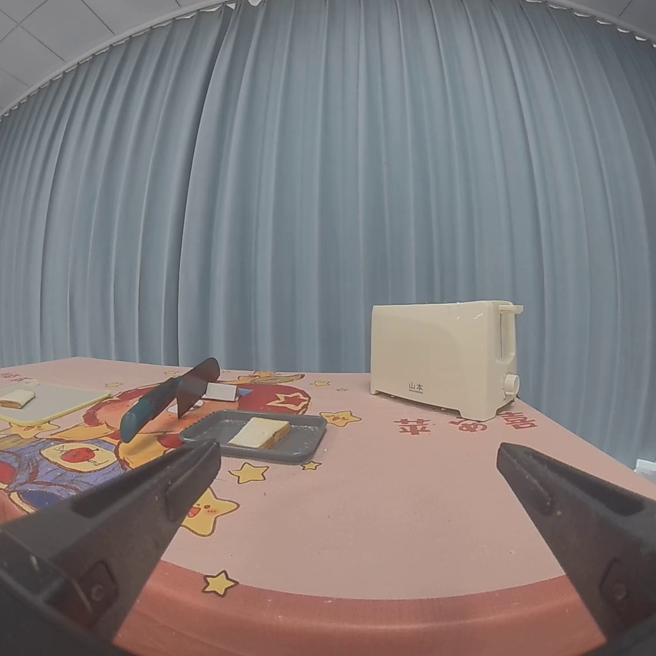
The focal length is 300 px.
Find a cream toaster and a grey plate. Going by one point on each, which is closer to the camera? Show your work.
Cream toaster: at (450, 357), depth: about 39.8 cm
Grey plate: at (298, 445), depth: about 30.1 cm
Comparison: 30.1 < 39.8
Closer: grey plate
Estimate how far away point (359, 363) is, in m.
1.189
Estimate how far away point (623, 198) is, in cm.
112.8
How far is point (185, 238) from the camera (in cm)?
120.4
